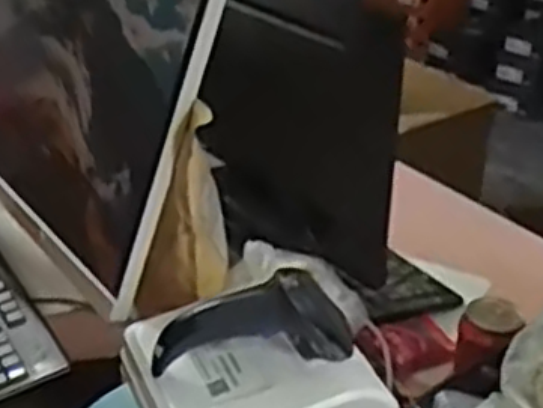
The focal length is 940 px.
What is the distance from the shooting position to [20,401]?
89.3 cm

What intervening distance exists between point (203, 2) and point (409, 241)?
2.612 ft

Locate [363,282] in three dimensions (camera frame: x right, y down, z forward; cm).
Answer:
(9.9, 8.3, 104.0)

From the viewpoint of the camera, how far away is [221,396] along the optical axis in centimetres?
76.4

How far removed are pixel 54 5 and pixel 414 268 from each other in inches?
20.21

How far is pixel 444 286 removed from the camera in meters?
1.112

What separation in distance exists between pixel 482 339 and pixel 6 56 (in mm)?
590

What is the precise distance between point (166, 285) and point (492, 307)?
1.008ft

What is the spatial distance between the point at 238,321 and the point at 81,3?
1.153ft

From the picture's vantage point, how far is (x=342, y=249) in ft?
3.465

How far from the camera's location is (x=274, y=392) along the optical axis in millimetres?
761

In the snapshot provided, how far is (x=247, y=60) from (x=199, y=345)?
0.339m

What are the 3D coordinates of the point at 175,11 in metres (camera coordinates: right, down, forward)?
(-0.086, -0.172, 0.829)

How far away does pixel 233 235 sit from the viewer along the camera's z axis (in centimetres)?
110.8

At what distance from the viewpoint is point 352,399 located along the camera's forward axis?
2.489 ft

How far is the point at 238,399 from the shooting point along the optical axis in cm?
76.2

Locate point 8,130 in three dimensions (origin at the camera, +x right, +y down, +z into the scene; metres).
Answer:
(-0.302, -0.085, 1.071)

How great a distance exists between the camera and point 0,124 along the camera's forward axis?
1.074 metres

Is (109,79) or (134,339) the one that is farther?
(109,79)
